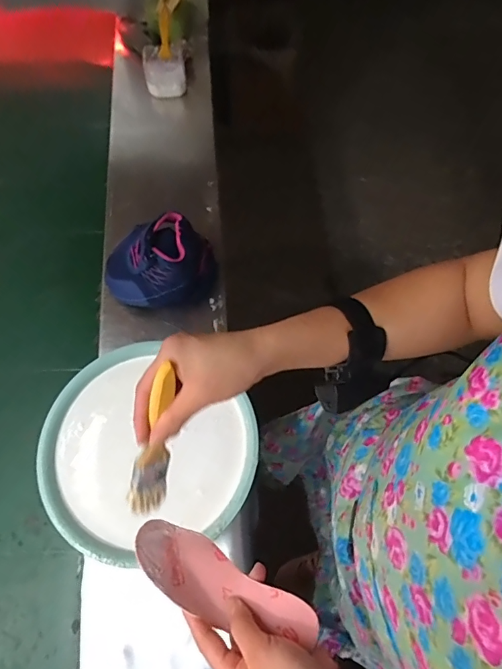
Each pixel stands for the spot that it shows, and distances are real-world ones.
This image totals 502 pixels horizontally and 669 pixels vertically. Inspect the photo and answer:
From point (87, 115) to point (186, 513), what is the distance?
33.19 inches

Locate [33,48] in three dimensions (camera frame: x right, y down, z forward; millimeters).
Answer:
(-535, -704, 1070)

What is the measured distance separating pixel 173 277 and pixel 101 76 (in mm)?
551

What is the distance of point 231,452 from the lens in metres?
0.648

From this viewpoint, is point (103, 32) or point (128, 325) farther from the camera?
point (103, 32)

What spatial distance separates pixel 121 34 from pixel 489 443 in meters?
1.203

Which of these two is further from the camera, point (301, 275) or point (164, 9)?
point (301, 275)

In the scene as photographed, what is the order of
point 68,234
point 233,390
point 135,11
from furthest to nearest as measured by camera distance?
point 135,11
point 68,234
point 233,390

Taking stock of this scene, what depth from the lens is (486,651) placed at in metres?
0.212

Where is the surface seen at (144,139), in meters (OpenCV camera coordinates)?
(-0.298, -0.546, 1.219)

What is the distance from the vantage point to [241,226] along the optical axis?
1666mm

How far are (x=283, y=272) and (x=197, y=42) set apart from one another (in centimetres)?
86.2

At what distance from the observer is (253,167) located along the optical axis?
172.7 centimetres

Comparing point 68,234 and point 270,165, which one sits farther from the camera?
point 270,165

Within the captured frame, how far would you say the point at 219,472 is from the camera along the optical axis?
25.11 inches

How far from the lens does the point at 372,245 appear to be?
5.564 feet

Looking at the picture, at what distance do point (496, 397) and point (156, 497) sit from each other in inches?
11.78

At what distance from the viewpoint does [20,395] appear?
79.7cm

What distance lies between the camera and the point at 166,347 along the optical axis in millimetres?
363

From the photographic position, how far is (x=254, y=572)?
0.408 metres

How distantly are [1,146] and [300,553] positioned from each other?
1.270m

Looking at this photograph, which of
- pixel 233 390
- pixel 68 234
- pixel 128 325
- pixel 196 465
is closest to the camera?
pixel 233 390

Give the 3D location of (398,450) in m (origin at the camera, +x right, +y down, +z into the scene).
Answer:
(0.113, 0.089, 0.334)
